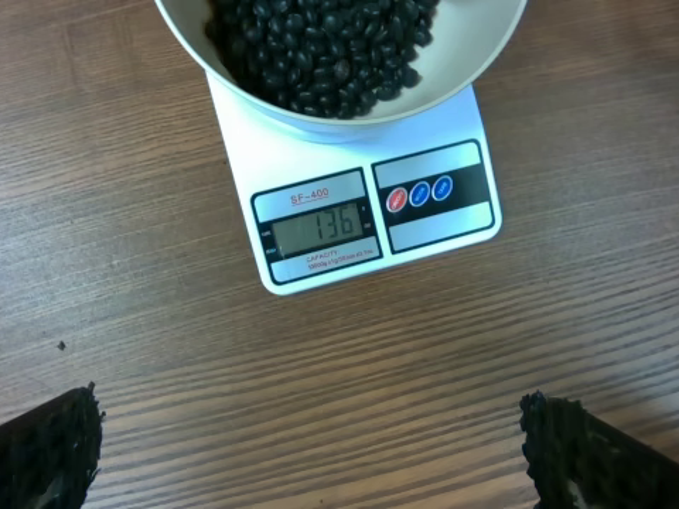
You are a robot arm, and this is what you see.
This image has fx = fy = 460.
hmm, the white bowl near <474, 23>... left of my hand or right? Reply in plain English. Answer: To reach the white bowl near <474, 23>, the hand has to go right.
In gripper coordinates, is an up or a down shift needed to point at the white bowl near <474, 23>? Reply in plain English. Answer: In the gripper's frame, the vertical direction toward the white bowl near <474, 23> is up.
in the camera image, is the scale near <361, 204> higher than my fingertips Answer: Yes.
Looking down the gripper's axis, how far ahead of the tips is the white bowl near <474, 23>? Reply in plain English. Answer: The forward offset of the white bowl near <474, 23> from the gripper's fingertips along the gripper's pointing direction is 7.1 in.
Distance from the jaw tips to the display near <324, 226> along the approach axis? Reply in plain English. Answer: For the fingertips to be even with the display near <324, 226>, the arm must advance 7.1 in.
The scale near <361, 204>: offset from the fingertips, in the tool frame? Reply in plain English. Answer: The fingertips will meet the scale near <361, 204> after a gripper-frame move of 0.9 in right, 0.8 in down and 7.4 in forward.
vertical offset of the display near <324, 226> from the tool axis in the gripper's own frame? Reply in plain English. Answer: The up/down move of the end effector in its own frame that lines it up with the display near <324, 226> is 1.3 in down.
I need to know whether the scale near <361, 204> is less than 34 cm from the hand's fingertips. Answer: yes
